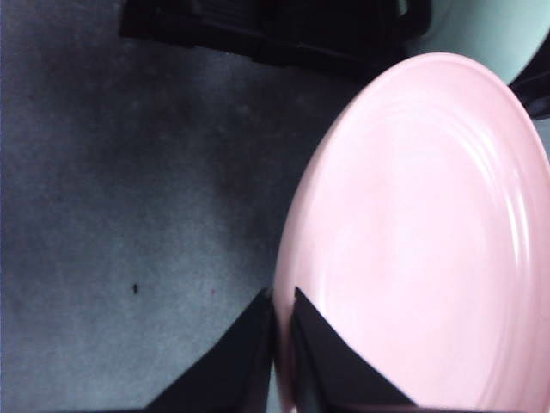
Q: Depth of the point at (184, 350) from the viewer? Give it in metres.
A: 0.221 m
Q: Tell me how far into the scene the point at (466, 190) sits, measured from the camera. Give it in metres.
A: 0.193 m
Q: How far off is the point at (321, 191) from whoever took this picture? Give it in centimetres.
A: 13.2 cm
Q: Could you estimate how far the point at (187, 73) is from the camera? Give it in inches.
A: 9.2 in
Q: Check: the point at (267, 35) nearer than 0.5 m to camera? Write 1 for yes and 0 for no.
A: 1
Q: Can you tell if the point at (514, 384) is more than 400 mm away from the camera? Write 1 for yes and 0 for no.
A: 0
